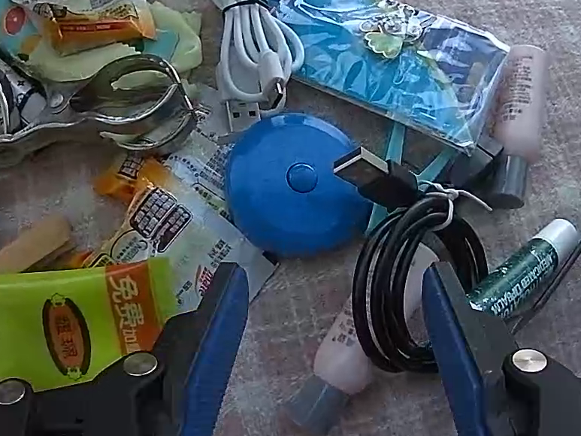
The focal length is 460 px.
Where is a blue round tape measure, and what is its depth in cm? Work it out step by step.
Pixel: (288, 204)
Opposite edges: (277, 115), (311, 255)
Size in pixels = √((311 - 277)² + (255 - 115)²) = 144 px
Physical size ≈ 4.8 cm
Depth = focal length × physical size / size in pixels = 460 × 4.8 / 144 = 15.3 cm
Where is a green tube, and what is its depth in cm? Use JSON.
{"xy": [42, 329], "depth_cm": 11.8}
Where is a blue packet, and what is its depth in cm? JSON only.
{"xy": [426, 71], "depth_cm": 17.2}
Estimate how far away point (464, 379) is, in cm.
7.7
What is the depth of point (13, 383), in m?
0.063
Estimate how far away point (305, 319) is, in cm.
14.9
